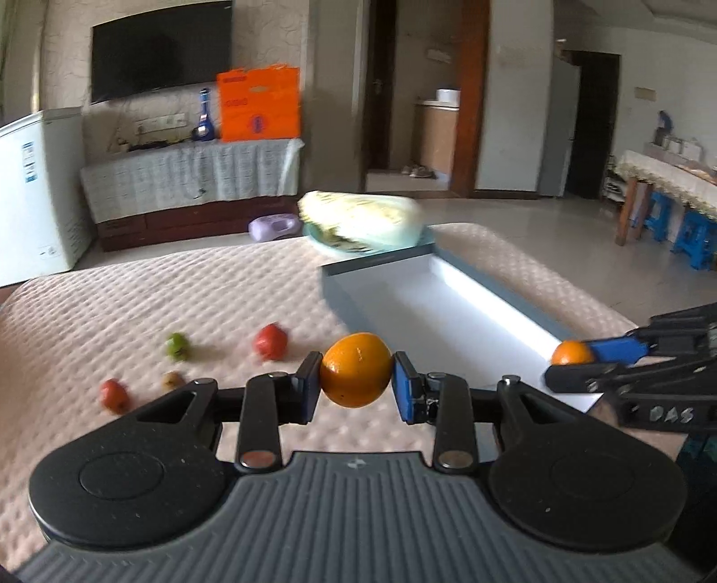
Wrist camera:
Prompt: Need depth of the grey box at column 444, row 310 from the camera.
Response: ~15.6 in

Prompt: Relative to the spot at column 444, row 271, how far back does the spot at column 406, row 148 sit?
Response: ~121.0 in

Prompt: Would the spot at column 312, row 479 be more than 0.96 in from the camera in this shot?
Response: Yes

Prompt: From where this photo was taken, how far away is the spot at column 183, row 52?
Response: ~56.1 in

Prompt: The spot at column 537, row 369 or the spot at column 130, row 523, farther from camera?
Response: The spot at column 537, row 369

